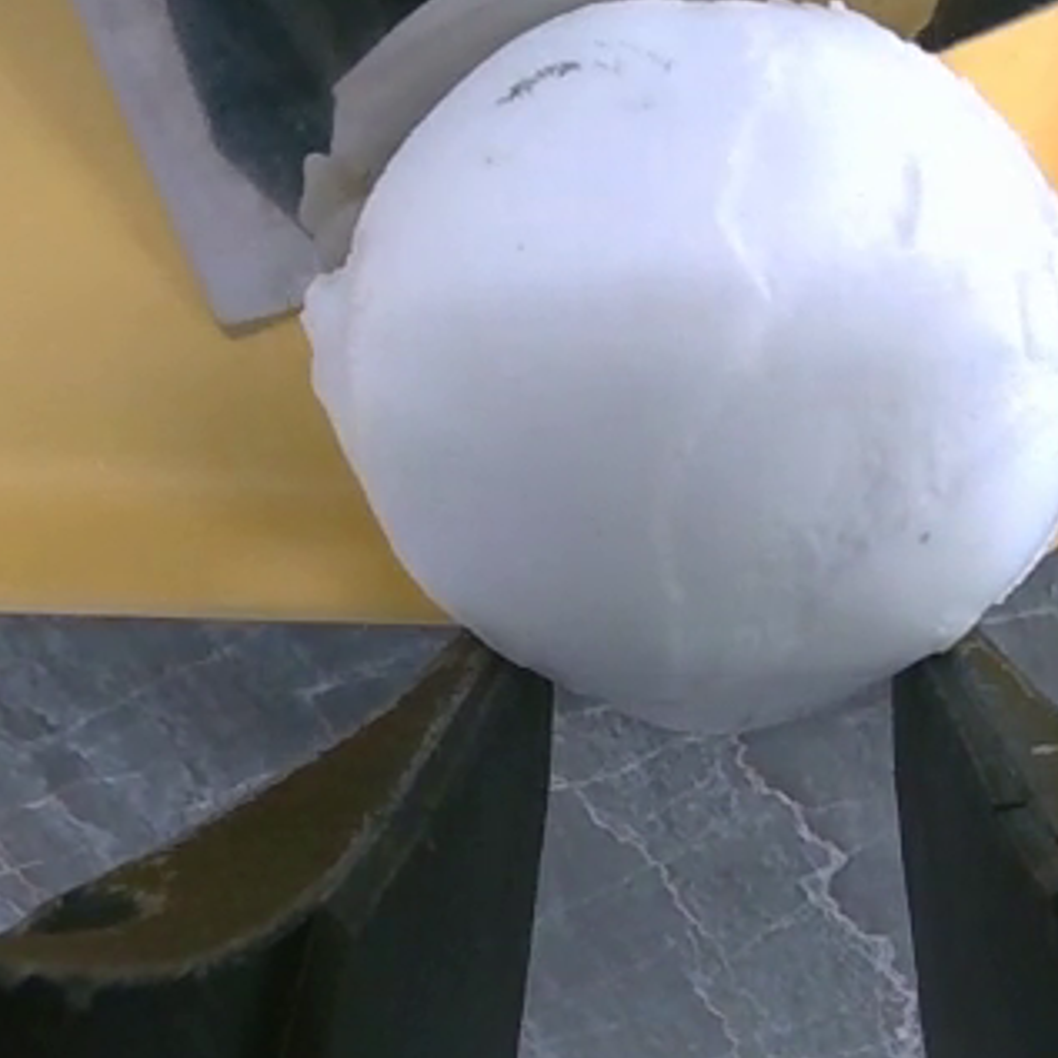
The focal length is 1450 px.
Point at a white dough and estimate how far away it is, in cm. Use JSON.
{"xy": [709, 355], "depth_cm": 10.3}
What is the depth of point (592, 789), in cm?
16.5
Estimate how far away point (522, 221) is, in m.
0.102
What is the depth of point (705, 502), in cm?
10.7
